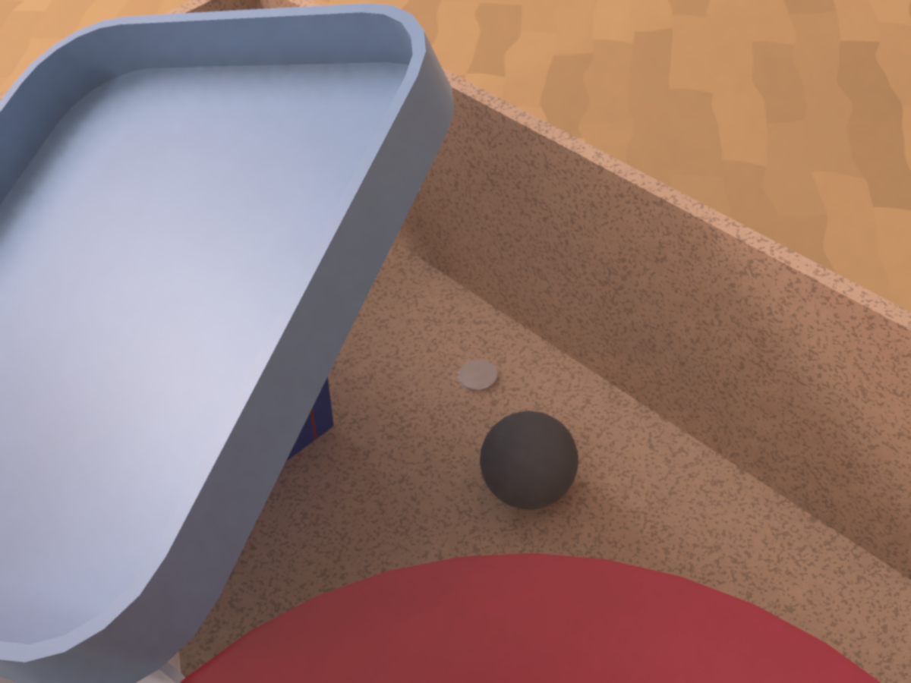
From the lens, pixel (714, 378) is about 0.471m away.
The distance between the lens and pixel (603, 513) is 0.481m.
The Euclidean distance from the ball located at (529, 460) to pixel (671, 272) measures 0.091m.
